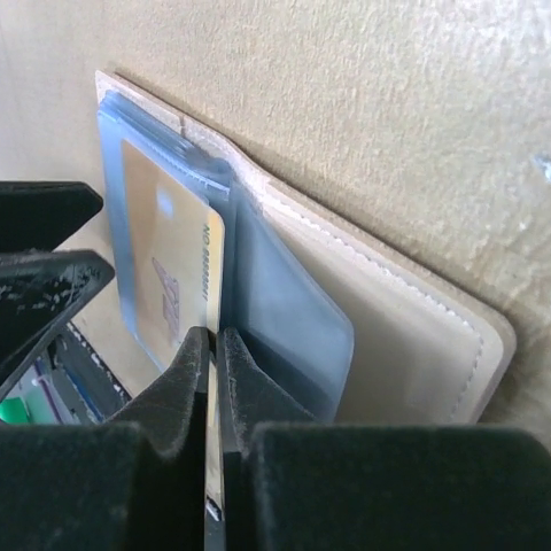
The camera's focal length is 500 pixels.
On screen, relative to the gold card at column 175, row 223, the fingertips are lower.
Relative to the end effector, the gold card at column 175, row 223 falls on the left.
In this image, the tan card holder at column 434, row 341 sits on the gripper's right.
